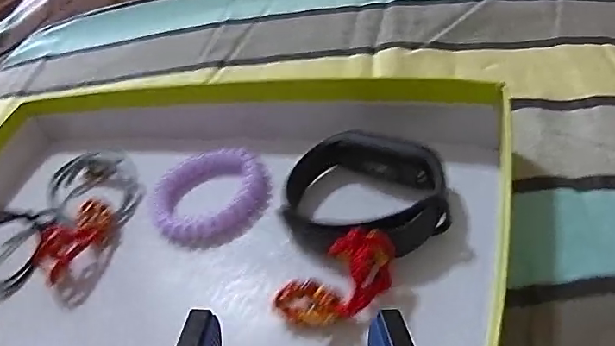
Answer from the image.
Q: Suppose the picture is reflected across a vertical line. Would the black wristband @ (x=382, y=157) then sit to the left or right of the purple coil @ (x=219, y=227)?
A: Left
Q: Scanning upward from the bottom edge of the image, which of the purple coil @ (x=219, y=227) or the black wristband @ (x=382, y=157) do you hit first?
A: The purple coil
Q: Does the purple coil @ (x=219, y=227) sit sideways between the black wristband @ (x=382, y=157) and the image's right edge?
A: No
